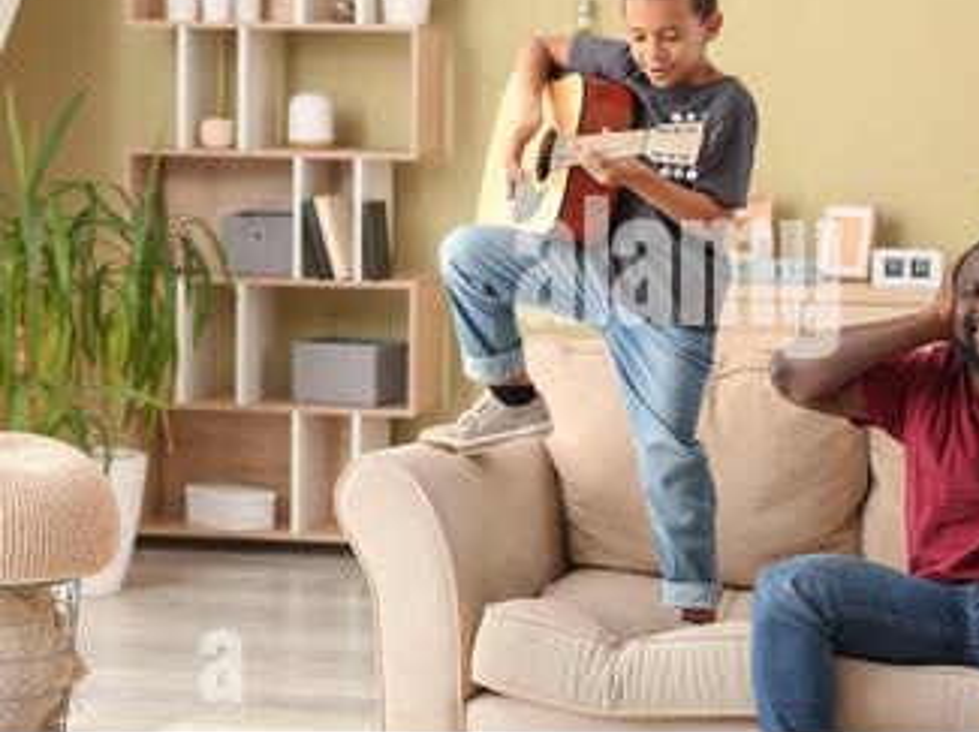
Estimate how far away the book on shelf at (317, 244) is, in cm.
697.7
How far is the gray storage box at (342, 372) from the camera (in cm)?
697.7
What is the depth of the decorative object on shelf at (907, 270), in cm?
668.8
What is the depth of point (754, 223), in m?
6.797
